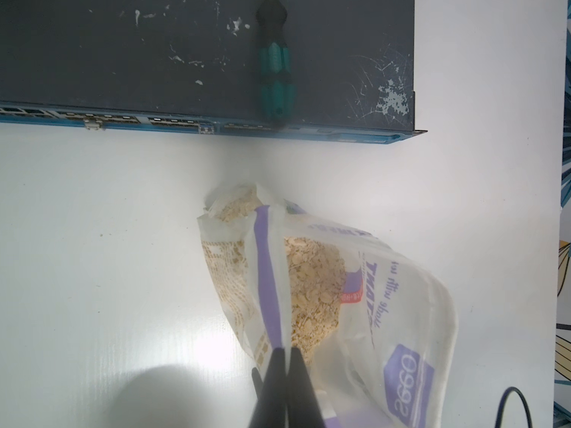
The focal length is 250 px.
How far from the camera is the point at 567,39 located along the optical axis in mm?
443

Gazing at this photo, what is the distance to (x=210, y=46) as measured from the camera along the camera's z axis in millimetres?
226

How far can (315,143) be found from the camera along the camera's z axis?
0.301 metres

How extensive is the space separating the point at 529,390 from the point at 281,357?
0.555 meters

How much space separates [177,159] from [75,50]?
4.20 inches

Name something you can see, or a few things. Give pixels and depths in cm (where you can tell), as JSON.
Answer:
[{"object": "green-and-black handle", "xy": [275, 66], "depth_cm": 21.4}, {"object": "pale beige oats", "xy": [316, 287]}]

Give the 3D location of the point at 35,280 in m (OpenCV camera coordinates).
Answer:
(-0.230, 0.057, 0.233)

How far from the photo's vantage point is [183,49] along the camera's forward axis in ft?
0.722

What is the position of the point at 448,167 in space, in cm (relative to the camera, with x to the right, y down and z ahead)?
(22.5, -6.0, 35.3)

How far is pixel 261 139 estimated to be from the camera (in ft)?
0.932

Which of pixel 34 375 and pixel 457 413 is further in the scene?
pixel 457 413

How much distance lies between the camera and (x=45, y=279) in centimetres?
23.5

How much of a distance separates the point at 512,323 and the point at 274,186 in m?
0.425

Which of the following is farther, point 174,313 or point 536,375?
point 536,375

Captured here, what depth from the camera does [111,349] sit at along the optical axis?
0.825ft

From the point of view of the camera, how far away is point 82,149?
0.787 ft

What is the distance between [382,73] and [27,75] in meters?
0.312

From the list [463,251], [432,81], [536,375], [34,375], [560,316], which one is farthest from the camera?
[560,316]
